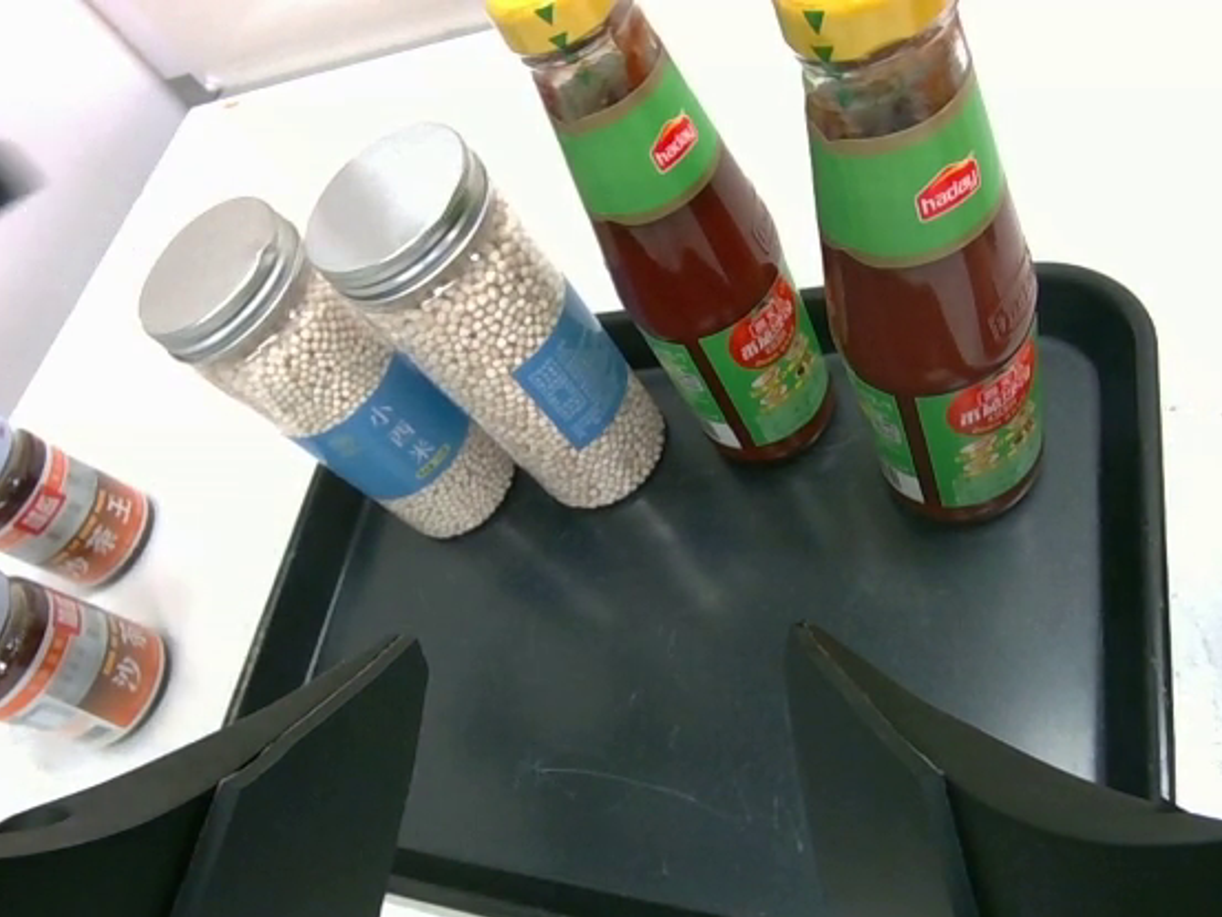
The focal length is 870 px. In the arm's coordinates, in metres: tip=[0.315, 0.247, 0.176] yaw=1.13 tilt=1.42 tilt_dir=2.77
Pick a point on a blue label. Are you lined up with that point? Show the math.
Blue label: at (575, 376)
Where the gripper would land if lowered straight down: (824, 826)
Error right in the picture ≈ -0.050 m
Error up in the picture ≈ 0.140 m
Picture right, in the arm's axes = (cos(yaw), sin(yaw)) = (cos(1.13), sin(1.13)) = (0.427, 0.904)
Picture up, in the arm's axes = (-sin(yaw), cos(yaw)) = (-0.904, 0.427)
Move = error right · picture right + error up · picture up = -0.050 · (0.427, 0.904) + 0.140 · (-0.904, 0.427) = (-0.148, 0.015) m
Goal = tip + move = (0.315, 0.247) + (-0.148, 0.015) = (0.167, 0.262) m
Distance to move = √((-0.148)² + 0.015²) = 0.149 m
Lined up (within 0.02 m)? 0.149 ≥ 0.02, so no
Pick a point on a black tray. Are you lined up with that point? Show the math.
Black tray: at (606, 789)
Where the gripper would land if lowered straight down: (824, 826)
Error right in the picture ≈ -0.074 m
Error up in the picture ≈ 0.019 m
Picture right, in the arm's axes = (cos(yaw), sin(yaw)) = (cos(1.13), sin(1.13)) = (0.427, 0.904)
Picture up, in the arm's axes = (-sin(yaw), cos(yaw)) = (-0.904, 0.427)
Move = error right · picture right + error up · picture up = -0.074 · (0.427, 0.904) + 0.019 · (-0.904, 0.427) = (-0.049, -0.059) m
Goal = tip + move = (0.315, 0.247) + (-0.049, -0.059) = (0.266, 0.188) m
Distance to move = √((-0.049)² + (-0.059)²) = 0.077 m
Lined up (within 0.02 m)? 0.077 ≥ 0.02, so no
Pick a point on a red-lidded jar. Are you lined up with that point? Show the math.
Red-lidded jar: at (1, 487)
Where the gripper would land if lowered straight down: (824, 826)
Error right in the picture ≈ -0.353 m
Error up in the picture ≈ 0.173 m
Picture right, in the arm's axes = (cos(yaw), sin(yaw)) = (cos(1.13), sin(1.13)) = (0.427, 0.904)
Picture up, in the arm's axes = (-sin(yaw), cos(yaw)) = (-0.904, 0.427)
Move = error right · picture right + error up · picture up = -0.353 · (0.427, 0.904) + 0.173 · (-0.904, 0.427) = (-0.307, -0.245) m
Goal = tip + move = (0.315, 0.247) + (-0.307, -0.245) = (0.008, 0.002) m
Distance to move = √((-0.307)² + (-0.245)²) = 0.393 m
Lined up (within 0.02 m)? 0.393 ≥ 0.02, so no
